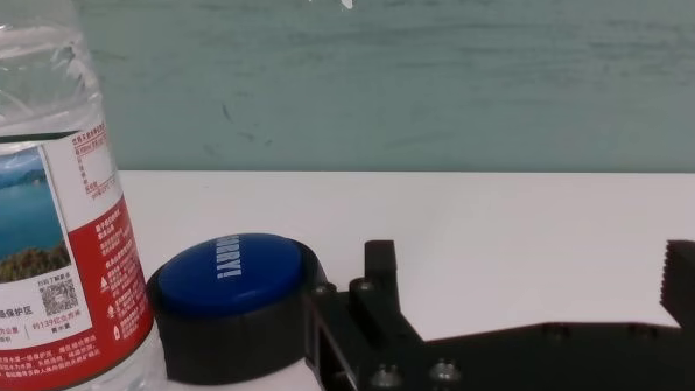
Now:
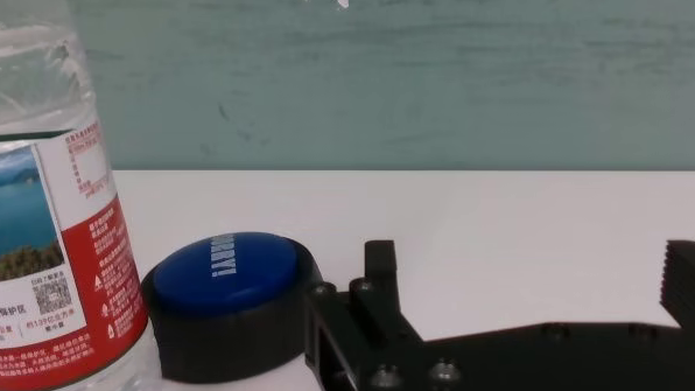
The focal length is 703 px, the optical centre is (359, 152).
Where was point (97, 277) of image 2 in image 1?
[103, 278]
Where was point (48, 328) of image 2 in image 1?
[54, 329]
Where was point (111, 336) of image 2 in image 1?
[117, 337]
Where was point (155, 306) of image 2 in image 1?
[161, 307]
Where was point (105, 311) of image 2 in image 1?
[111, 312]
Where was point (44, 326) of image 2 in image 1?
[51, 327]
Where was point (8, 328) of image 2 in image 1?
[15, 329]
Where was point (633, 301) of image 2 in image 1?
[633, 302]
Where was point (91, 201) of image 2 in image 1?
[98, 202]
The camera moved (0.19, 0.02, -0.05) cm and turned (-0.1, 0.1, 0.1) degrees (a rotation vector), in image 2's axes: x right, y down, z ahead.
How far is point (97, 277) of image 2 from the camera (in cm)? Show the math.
Match in image 1: (103, 278)
Lens distortion: small
Corrected for the turn = (103, 278) rotated by (0.1, -0.1, -0.1) degrees = (102, 277)
Parallax in x = 102 - 97 = 5 px, too small to triangulate
Depth by eye ≈ 24.2 cm
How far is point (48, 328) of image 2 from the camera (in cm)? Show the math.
Match in image 1: (54, 329)
Lens distortion: small
Corrected for the turn = (54, 329) rotated by (0.1, -0.1, -0.1) degrees = (53, 328)
Parallax in x = 53 - 48 = 5 px, too small to triangulate
Depth by eye ≈ 23.2 cm
